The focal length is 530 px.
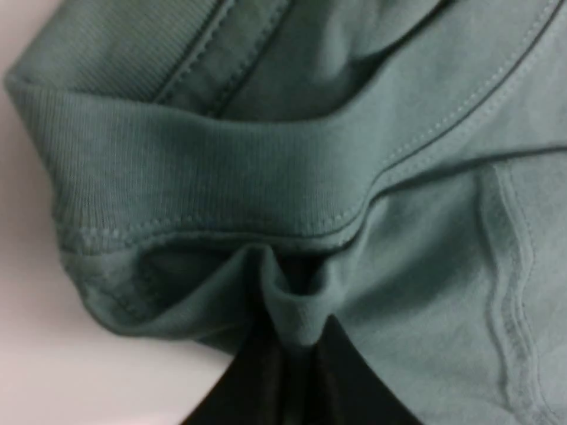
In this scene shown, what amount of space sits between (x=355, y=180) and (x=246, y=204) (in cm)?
2.3

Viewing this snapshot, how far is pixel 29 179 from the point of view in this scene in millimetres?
97

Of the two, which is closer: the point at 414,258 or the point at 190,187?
the point at 190,187

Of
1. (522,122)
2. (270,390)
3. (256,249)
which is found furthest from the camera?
(522,122)

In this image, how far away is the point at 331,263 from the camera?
0.113 m

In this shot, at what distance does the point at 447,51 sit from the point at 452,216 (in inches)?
1.58

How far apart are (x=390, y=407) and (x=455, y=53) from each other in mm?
77

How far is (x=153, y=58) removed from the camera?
90 millimetres

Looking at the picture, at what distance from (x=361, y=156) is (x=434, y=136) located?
2.3cm

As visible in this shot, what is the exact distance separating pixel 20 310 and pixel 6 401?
2.2 centimetres

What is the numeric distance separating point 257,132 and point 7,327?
65 millimetres

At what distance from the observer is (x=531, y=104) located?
13.1 centimetres

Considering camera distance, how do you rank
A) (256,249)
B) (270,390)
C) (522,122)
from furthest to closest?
1. (522,122)
2. (256,249)
3. (270,390)

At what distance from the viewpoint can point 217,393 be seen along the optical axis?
0.082 meters

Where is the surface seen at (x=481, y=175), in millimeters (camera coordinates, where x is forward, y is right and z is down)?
(132, 49, -9)

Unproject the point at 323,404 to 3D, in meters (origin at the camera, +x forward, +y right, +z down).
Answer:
(0.082, 0.006, 0.030)

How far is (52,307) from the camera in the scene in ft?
0.364

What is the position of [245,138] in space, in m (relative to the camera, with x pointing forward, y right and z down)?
(0.098, -0.007, -0.014)

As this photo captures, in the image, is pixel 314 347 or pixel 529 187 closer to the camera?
pixel 314 347

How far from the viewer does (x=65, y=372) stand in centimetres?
11.7

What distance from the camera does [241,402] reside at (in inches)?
3.11

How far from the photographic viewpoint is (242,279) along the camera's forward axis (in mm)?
103

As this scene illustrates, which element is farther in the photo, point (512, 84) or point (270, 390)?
point (512, 84)
